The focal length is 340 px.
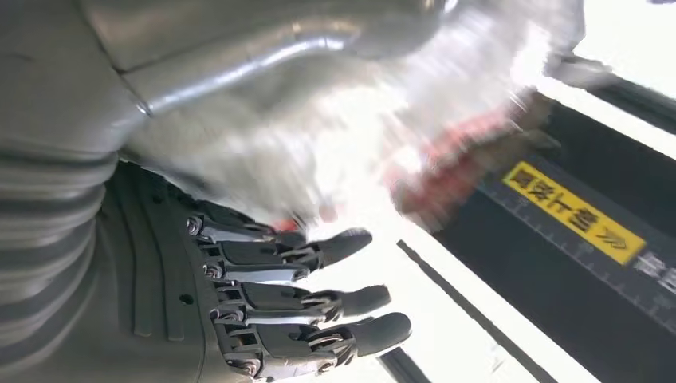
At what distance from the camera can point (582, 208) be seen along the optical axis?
8.91 inches

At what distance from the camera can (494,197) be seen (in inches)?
9.77

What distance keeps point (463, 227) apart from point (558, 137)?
0.09 metres

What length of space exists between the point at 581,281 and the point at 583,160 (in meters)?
0.08

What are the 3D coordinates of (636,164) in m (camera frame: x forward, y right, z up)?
(0.221, 0.195, 0.020)

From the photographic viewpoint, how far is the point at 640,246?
0.21 meters

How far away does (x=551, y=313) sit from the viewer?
0.22 metres

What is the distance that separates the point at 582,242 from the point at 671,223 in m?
0.05

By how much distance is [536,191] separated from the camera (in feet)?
0.79

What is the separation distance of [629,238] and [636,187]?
0.110ft

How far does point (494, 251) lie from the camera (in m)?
0.24

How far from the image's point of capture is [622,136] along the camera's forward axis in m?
0.23

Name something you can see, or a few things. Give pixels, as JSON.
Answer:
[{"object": "parcel", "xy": [319, 152]}]

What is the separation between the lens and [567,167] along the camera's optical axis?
0.24 metres

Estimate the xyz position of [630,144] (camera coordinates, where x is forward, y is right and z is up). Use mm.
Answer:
(225, 194, 35)
